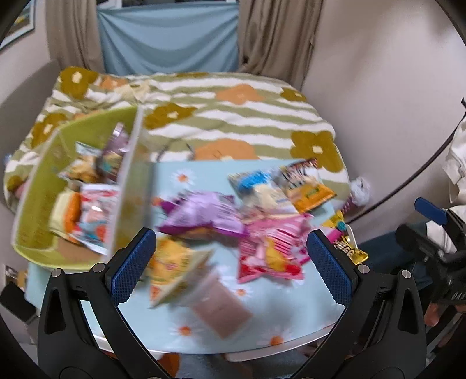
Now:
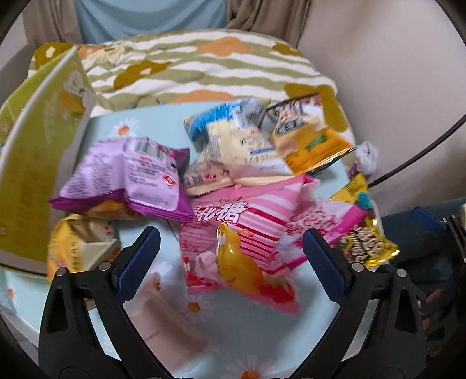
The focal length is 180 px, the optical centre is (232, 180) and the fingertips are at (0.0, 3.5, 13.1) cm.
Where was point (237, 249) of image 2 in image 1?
[274, 249]
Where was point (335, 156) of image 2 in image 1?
[324, 200]
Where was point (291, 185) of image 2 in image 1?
[297, 218]
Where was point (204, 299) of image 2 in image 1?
[247, 286]
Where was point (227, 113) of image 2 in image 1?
[264, 179]
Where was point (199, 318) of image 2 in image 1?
[244, 299]
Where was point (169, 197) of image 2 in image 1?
[237, 225]
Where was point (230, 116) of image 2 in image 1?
[265, 181]
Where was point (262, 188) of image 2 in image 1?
[282, 220]
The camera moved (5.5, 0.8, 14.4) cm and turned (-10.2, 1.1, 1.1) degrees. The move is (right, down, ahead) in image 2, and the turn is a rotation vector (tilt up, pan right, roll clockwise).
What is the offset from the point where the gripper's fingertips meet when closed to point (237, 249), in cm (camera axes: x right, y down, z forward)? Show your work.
Match in image 1: (274, 249)
Lens distortion: too large to triangulate
Depth ≈ 11.0 cm
Right of the camera ≈ 0.3 cm
Down from the camera ≈ 4.5 cm
Offset = (right, down, depth) − fingertips = (0.3, 4.5, 11.0) − (0.0, 3.5, 13.1) = (0.3, 1.0, -2.1) cm
Is that point where the fingertips would close? yes
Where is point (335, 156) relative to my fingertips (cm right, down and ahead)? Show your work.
Match in image 1: (324, 200)
Lens distortion: too large to triangulate
Depth ≈ 18.3 cm
Right of the camera ≈ 12.0 cm
Down from the camera ≈ -2.8 cm
Offset = (right, down, depth) − fingertips = (12.0, -2.8, 18.3) − (0.0, 3.5, 13.1) = (12.0, -6.3, 5.2) cm
Is that point where the fingertips would close? no
